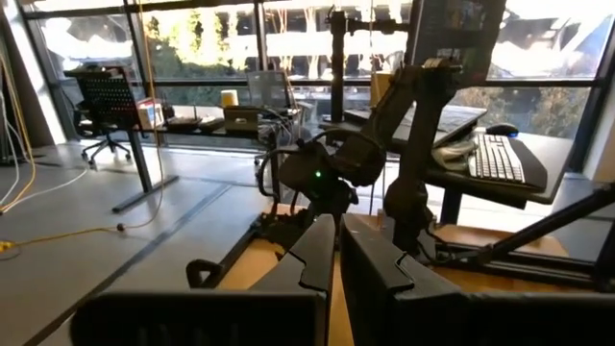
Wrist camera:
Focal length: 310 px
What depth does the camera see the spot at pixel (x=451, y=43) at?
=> I'd estimate 96.4 centimetres.
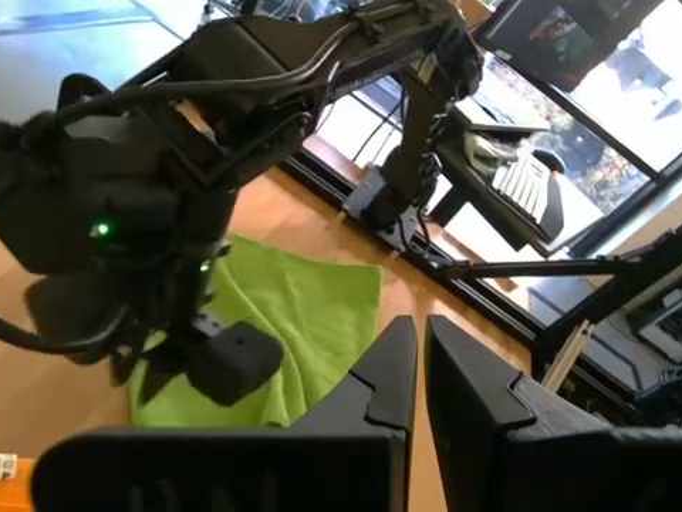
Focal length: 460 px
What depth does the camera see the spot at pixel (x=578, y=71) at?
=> I'd estimate 120.3 centimetres.
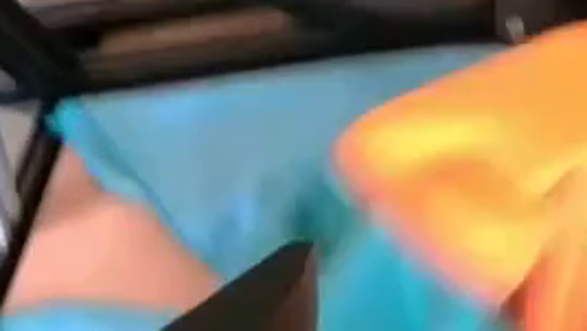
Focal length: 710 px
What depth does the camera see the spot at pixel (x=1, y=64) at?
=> I'd estimate 46.7 centimetres.
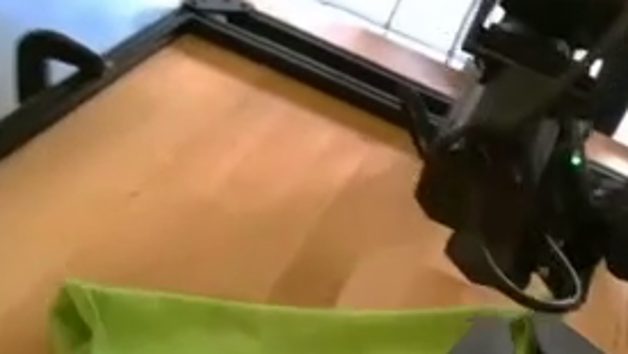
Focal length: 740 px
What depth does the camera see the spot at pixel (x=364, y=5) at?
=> I'd estimate 289.0 centimetres.
